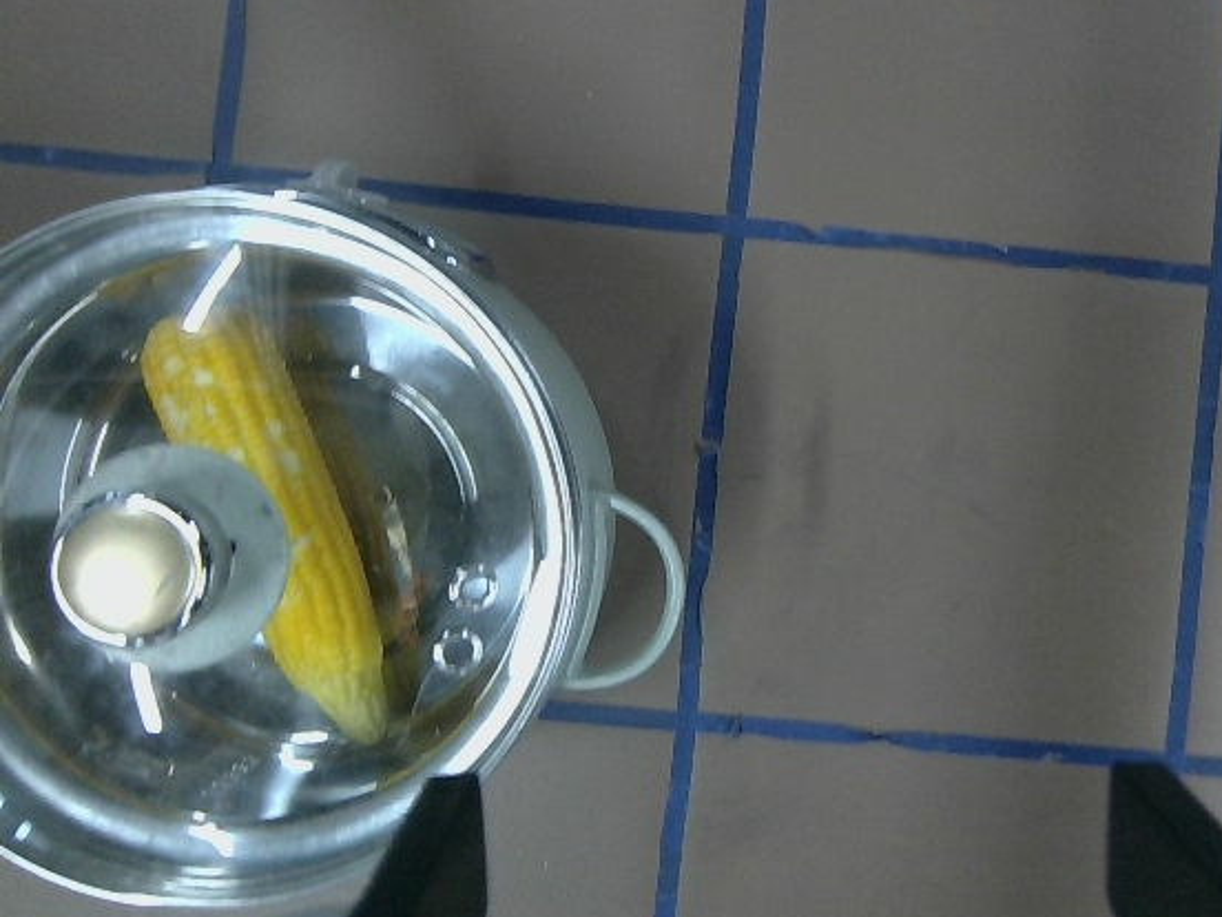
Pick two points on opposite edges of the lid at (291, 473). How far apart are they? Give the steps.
Physical size ≈ 23.4 cm
Opposite edges: (291, 191), (291, 884)
Size in pixels = 884 − 191 = 693 px
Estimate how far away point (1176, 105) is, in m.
0.493
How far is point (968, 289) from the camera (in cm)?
48.9
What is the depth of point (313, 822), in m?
0.355
